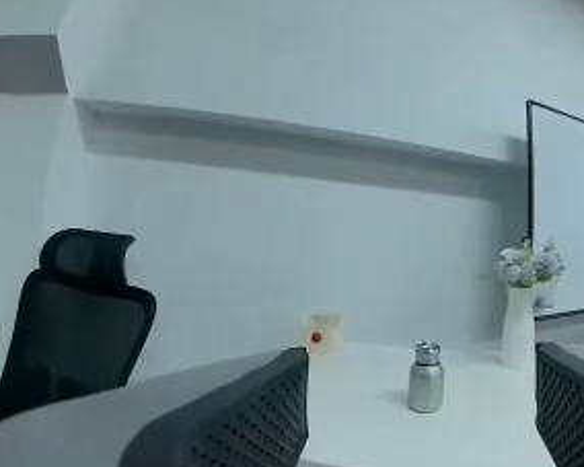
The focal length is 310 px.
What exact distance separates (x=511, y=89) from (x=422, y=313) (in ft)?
3.651

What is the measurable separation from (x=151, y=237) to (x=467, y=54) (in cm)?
149.1

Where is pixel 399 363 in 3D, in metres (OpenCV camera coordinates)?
(0.286, 0.385, 0.847)

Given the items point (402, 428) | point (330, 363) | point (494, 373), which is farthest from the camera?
point (330, 363)

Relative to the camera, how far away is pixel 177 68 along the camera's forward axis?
3.480 ft

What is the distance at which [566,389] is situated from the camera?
5.3 centimetres

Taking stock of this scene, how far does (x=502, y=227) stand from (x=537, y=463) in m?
1.138

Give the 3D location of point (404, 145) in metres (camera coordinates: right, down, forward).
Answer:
(0.410, -0.338, 1.100)

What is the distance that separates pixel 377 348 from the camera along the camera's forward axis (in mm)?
974

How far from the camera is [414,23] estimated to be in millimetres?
1064

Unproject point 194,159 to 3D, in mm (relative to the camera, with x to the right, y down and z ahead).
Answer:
(-374, -266, 1216)

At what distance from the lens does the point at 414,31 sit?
106.3 cm

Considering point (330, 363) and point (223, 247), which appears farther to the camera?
point (223, 247)

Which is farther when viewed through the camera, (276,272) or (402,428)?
(276,272)

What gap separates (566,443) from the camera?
2.01 inches

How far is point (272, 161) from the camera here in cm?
121.6

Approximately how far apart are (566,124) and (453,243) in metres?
0.750

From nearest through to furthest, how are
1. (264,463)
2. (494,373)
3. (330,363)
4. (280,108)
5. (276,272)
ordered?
(264,463)
(494,373)
(330,363)
(280,108)
(276,272)

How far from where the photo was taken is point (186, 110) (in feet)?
3.500

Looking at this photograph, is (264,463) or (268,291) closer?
(264,463)

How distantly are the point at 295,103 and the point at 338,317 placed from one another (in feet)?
2.412

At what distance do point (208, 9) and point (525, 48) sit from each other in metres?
1.469

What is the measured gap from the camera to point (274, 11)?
3.479ft
